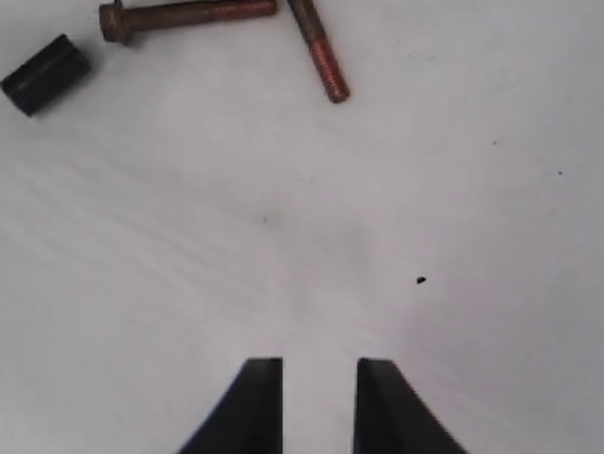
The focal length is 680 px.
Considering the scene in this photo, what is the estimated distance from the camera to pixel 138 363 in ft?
0.966

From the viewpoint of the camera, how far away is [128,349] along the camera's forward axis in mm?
296

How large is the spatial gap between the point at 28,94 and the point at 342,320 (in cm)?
16.9

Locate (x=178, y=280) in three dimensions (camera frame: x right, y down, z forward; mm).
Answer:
(-54, 24, 300)

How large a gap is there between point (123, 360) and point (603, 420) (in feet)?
0.657

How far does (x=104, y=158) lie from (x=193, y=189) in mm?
45

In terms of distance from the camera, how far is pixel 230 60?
12.63 inches

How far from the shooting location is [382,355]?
0.940ft

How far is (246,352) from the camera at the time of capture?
0.292m

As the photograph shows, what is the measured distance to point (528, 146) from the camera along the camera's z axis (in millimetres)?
300

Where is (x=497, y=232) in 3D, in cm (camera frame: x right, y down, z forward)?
(8.4, 0.2, 29.3)

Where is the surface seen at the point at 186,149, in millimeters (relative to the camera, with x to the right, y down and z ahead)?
(-53, -35, 313)

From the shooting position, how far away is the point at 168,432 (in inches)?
11.32

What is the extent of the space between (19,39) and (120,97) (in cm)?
5.8

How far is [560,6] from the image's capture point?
1.027 ft

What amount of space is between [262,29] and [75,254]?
13.5 cm

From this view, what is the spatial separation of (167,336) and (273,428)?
20.2cm

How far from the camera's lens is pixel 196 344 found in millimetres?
294
